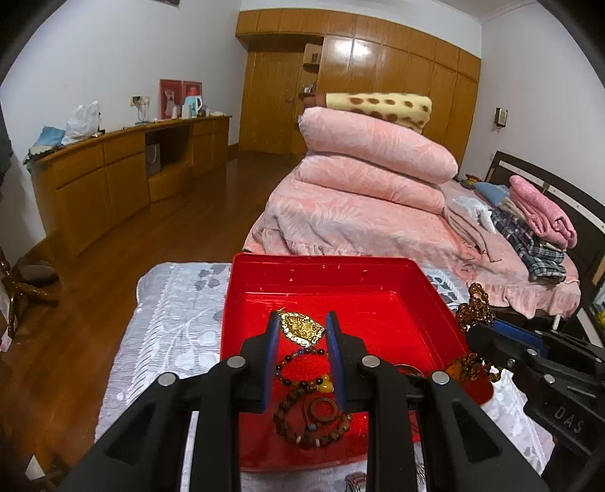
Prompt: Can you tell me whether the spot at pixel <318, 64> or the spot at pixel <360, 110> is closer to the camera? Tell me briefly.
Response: The spot at pixel <360, 110>, by the look of it.

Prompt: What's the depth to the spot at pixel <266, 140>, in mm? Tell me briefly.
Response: The camera is 3460mm from the spot at pixel <266, 140>.

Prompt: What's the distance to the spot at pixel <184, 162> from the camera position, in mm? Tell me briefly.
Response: That's 1796mm.

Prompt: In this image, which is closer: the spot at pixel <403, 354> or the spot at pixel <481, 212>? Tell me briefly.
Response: The spot at pixel <403, 354>, it seems.

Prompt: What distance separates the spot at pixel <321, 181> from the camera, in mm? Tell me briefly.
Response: Its depth is about 854mm.

